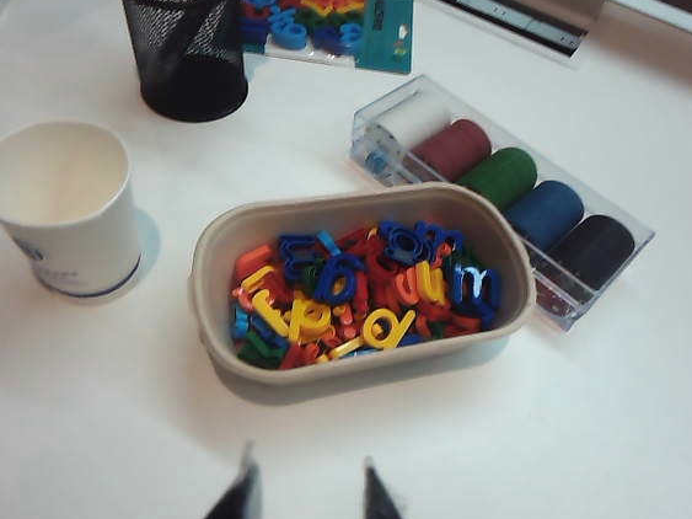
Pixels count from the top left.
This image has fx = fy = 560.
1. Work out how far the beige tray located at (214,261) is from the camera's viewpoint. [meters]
0.319m
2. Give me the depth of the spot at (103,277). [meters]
0.318m
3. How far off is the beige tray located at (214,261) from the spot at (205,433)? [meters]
0.093m
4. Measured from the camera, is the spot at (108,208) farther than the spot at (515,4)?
nope
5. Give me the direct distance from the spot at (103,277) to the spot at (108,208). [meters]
0.059m
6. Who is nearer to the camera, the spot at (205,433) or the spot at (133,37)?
the spot at (205,433)
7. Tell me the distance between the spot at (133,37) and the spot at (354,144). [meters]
0.169m
